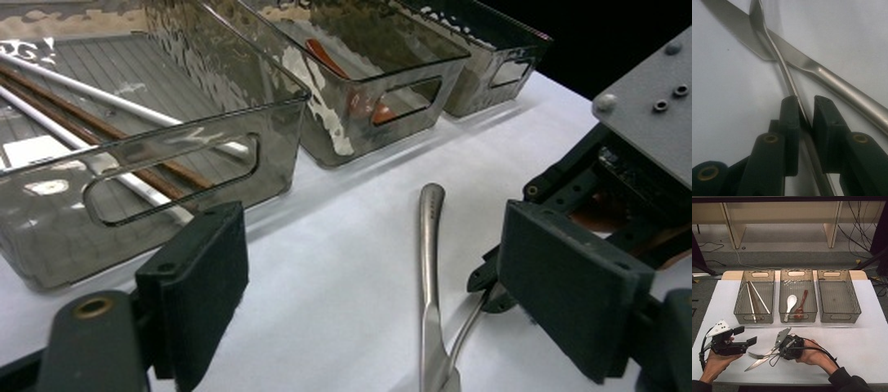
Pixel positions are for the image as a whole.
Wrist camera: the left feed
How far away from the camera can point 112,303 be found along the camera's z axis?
0.06 meters

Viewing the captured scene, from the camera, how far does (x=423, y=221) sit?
25.5 cm

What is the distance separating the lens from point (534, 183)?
0.643 feet

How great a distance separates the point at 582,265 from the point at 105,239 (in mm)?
187

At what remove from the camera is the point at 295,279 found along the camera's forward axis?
20.3cm

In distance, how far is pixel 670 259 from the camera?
161 millimetres

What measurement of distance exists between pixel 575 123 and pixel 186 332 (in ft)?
1.68

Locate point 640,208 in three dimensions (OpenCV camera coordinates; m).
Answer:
(0.137, 0.006, 0.163)

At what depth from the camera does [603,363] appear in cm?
6.9

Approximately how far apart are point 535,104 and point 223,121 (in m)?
0.43

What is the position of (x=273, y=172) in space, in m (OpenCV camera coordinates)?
(-0.045, -0.015, 0.221)

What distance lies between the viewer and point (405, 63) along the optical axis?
14.29 inches

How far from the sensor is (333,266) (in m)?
0.21

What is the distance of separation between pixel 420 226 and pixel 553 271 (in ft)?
0.57

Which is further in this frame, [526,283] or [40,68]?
[40,68]

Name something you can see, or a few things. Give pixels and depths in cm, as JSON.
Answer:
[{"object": "fork", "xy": [472, 314], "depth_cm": 21.3}, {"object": "knife handle", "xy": [429, 246], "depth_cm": 24.1}]

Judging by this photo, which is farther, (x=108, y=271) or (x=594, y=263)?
(x=108, y=271)
